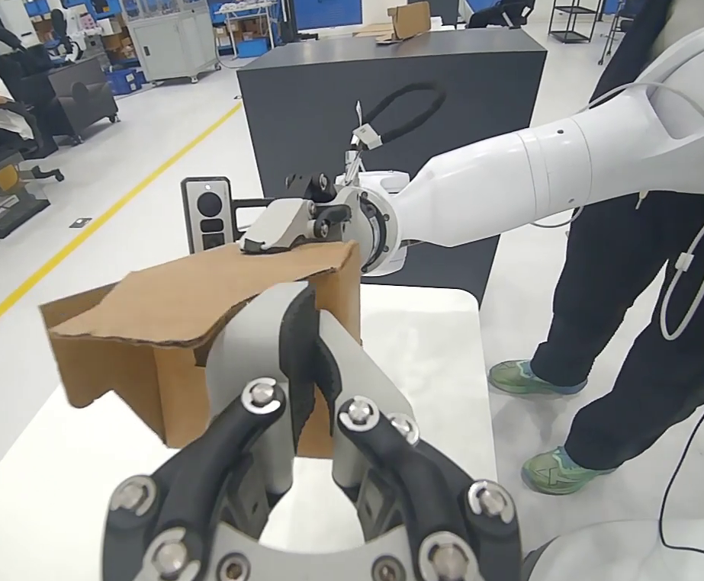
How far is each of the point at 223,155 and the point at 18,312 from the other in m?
1.915

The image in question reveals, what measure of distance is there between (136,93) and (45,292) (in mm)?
4893

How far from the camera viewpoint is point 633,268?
0.743m

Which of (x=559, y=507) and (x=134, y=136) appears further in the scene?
(x=134, y=136)

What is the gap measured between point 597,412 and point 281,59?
122.2cm

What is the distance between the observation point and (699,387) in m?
0.690

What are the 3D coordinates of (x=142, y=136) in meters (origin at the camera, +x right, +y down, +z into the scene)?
(-2.126, -1.577, 3.545)

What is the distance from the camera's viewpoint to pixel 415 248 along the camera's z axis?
120.2 centimetres

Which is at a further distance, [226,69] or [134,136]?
[226,69]

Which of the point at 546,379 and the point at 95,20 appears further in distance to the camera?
the point at 95,20

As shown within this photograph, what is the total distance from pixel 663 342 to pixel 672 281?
13.6 centimetres

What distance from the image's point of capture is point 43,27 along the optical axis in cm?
350.0

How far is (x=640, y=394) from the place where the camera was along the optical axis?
0.783 metres

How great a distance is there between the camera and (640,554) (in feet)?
1.936

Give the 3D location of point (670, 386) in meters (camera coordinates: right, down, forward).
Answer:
(0.614, 0.184, 0.720)

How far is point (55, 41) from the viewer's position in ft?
11.985

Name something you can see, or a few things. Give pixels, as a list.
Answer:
- carton [178,314]

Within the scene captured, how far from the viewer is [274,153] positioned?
106.4 cm
